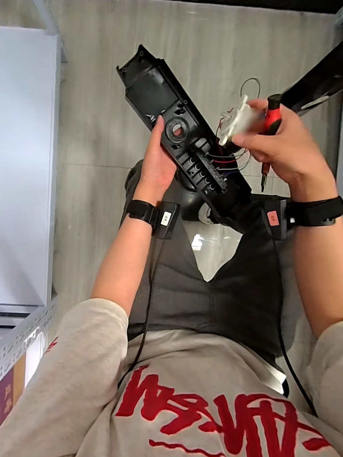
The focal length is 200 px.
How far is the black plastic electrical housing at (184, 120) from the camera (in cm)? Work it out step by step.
Edge pixels: (130, 59), (237, 205)
True size ~ 36.1 cm
Apparent size = sqrt((237 - 130)**2 + (205 - 59)**2) = 181 px
Distance = focal length * true size / apparent size = 200 * 36.1 / 181 = 39.9 cm
